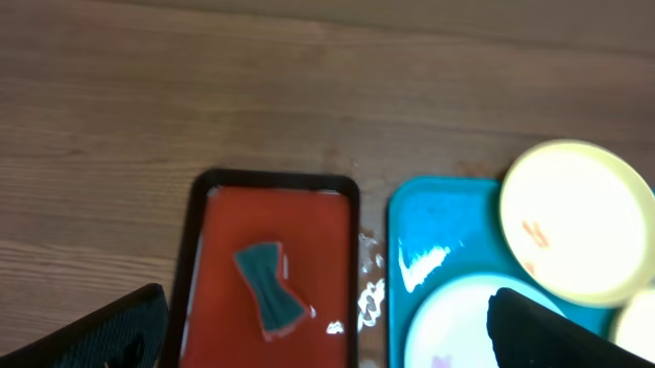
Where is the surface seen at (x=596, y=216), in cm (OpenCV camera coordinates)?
(32.4, 3.8, 40.0)

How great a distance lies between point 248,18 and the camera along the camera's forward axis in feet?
1.65

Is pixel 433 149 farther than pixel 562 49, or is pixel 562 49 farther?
pixel 562 49

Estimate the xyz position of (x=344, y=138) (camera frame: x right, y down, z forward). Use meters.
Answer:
(0.020, -0.061, 0.435)

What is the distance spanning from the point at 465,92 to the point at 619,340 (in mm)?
339

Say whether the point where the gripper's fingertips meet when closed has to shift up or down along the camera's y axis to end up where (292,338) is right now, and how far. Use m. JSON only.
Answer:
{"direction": "down", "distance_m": 0.127}

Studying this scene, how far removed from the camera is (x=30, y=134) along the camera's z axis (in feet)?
1.39

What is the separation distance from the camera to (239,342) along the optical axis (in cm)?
34.3

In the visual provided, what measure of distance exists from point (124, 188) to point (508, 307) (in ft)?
1.42

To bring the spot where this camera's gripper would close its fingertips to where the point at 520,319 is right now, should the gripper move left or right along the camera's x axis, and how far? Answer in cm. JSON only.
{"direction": "right", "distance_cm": 4.8}

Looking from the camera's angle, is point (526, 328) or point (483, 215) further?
point (483, 215)

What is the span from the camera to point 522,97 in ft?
1.53

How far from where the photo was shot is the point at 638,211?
384 millimetres

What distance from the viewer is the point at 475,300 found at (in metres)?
0.36

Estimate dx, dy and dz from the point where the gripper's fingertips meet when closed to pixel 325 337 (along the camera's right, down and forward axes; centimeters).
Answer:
(-0.3, 12.6, 25.2)

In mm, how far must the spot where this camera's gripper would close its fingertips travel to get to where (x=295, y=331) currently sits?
283

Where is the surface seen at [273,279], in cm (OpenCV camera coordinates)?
(-5.7, 9.8, 34.3)

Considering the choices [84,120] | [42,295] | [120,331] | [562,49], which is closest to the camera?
[120,331]

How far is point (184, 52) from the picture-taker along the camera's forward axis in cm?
47.6

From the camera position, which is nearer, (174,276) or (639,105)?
(174,276)

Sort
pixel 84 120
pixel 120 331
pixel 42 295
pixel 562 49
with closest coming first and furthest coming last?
pixel 120 331
pixel 42 295
pixel 84 120
pixel 562 49

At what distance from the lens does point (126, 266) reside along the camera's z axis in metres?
0.37

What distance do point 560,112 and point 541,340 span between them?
493mm

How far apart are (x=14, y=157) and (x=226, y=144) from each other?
0.861ft

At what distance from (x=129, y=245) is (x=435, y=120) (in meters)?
0.41

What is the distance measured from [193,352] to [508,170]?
1.391 ft

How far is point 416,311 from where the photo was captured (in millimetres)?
361
